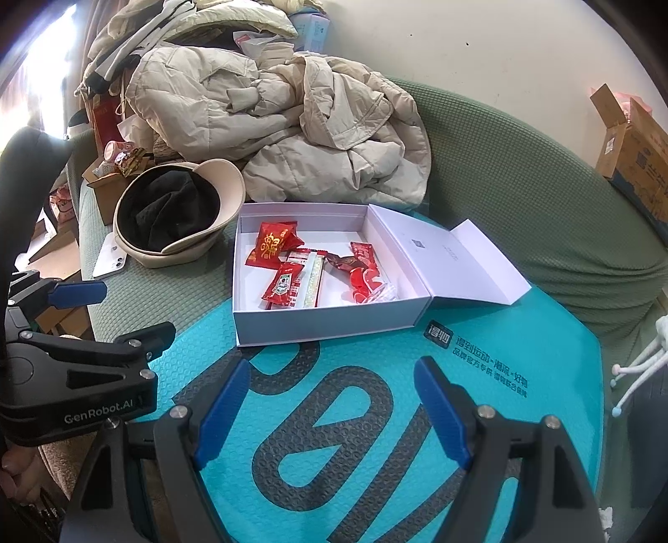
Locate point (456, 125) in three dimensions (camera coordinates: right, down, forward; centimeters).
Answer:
(28.2, -37.0, 43.7)

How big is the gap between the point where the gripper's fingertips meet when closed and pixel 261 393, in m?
0.14

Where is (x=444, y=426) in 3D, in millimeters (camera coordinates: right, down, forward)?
(43, 51, 80)

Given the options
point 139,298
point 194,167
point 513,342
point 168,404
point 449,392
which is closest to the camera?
point 449,392

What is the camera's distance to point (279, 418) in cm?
21.8

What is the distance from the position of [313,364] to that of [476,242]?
1.384ft

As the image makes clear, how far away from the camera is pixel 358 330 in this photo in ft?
0.96

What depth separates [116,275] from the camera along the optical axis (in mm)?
307

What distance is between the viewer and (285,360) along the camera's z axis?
26.5 centimetres

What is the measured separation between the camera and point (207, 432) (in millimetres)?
68

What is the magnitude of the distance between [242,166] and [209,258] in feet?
0.92

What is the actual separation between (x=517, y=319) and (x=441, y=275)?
0.19m

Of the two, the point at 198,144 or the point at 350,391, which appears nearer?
the point at 350,391

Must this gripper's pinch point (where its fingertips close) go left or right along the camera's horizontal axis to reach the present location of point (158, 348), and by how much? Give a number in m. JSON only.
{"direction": "left", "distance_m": 0.098}

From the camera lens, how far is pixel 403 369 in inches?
10.83

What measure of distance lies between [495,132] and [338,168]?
361 millimetres

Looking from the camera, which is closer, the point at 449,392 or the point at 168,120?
the point at 449,392

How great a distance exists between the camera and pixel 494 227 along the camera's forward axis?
495 mm

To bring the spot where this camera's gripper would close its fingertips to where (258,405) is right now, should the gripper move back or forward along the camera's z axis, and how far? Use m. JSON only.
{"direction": "forward", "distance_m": 0.094}

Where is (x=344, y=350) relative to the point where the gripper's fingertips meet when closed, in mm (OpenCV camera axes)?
(14, 32, 155)

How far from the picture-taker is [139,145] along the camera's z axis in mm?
437

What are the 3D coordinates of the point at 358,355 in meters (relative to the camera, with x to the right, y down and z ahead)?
(0.031, 0.074, 0.282)

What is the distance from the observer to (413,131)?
0.50m

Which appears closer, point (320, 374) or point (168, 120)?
point (320, 374)

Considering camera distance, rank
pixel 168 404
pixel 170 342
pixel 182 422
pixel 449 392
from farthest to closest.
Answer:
pixel 168 404, pixel 170 342, pixel 449 392, pixel 182 422

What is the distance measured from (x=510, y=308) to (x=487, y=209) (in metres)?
0.25

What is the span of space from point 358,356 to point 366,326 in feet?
0.12
